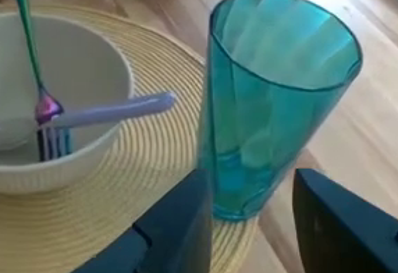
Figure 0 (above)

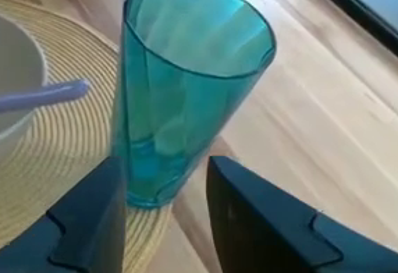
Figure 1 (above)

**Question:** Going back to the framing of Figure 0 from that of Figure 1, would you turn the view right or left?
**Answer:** Left

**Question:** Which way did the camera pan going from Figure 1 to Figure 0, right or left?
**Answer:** Left

